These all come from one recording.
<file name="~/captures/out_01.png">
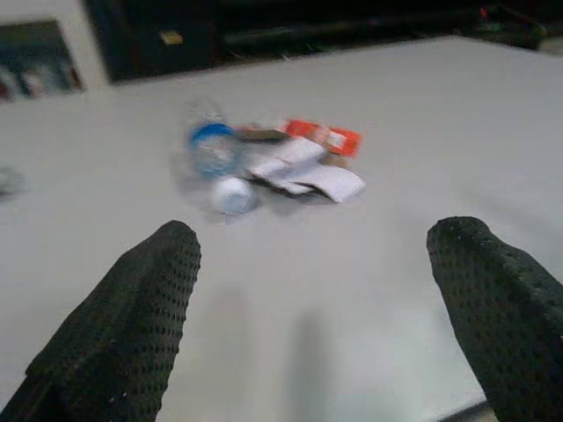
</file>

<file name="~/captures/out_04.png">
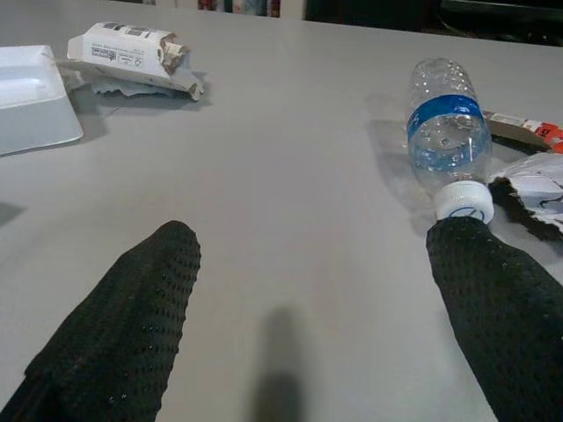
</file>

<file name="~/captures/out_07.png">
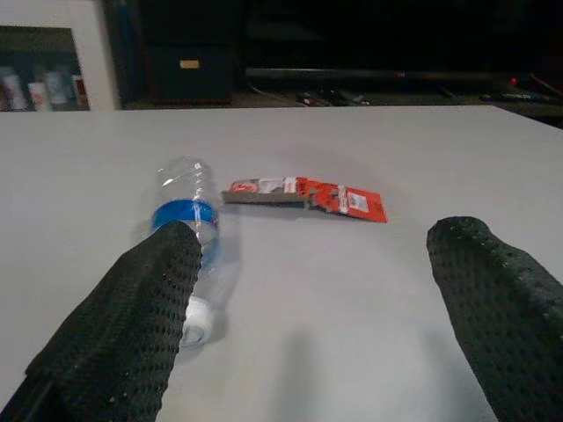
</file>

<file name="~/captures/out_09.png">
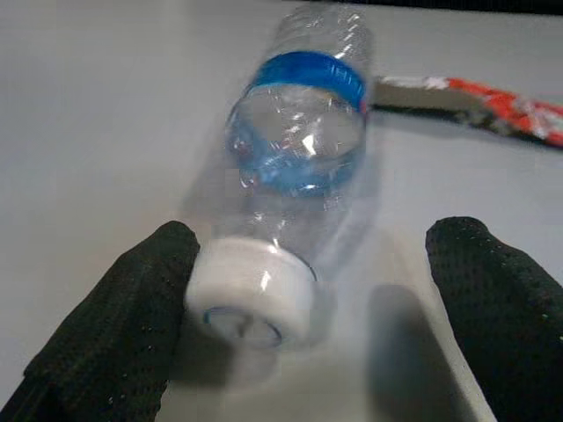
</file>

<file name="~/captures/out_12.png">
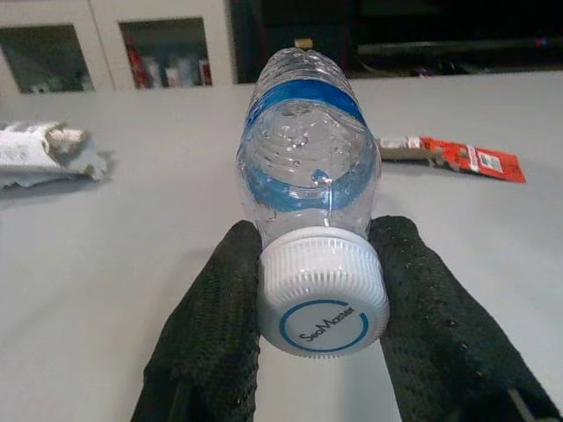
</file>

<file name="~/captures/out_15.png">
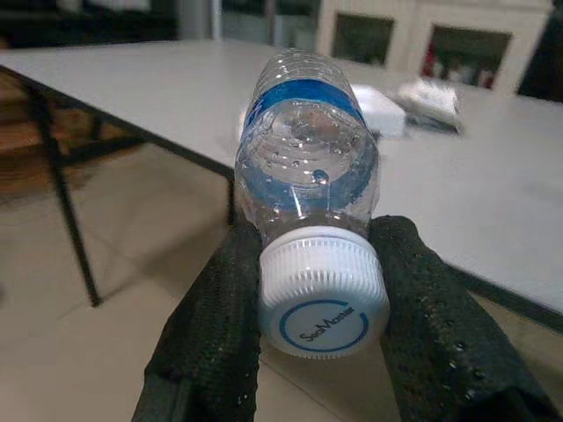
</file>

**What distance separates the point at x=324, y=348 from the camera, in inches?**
That's 3.2 inches.

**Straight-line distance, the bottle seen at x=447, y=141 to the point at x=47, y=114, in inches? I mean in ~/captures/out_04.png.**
My estimate is 10.6 inches.

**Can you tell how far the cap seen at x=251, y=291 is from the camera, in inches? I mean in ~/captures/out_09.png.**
Close to 2.6 inches.

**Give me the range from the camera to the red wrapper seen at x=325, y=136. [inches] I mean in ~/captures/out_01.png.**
About 16.5 inches from the camera.

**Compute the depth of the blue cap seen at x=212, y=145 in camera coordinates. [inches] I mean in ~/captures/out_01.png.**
Roughly 13.1 inches.

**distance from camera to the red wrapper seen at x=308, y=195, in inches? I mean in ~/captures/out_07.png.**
Roughly 13.3 inches from the viewpoint.

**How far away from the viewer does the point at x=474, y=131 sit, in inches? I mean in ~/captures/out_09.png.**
7.1 inches or so.

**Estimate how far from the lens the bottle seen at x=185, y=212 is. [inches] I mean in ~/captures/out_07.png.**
9.1 inches, roughly.

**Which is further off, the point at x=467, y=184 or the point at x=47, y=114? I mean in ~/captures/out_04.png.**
The point at x=47, y=114 is deeper.

